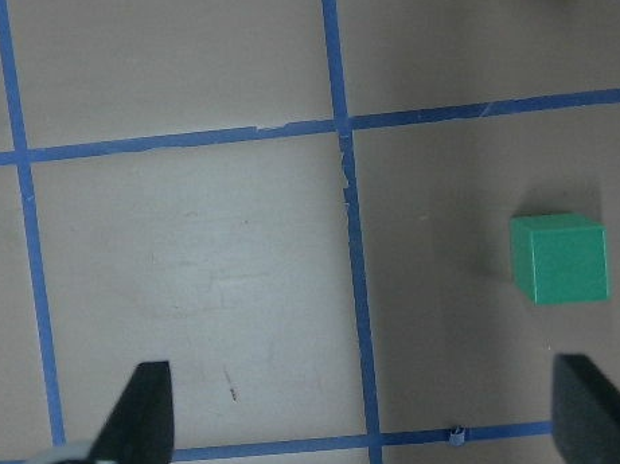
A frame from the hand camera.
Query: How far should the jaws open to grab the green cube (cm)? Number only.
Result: 6.3
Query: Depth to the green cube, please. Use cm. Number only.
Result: 40.6
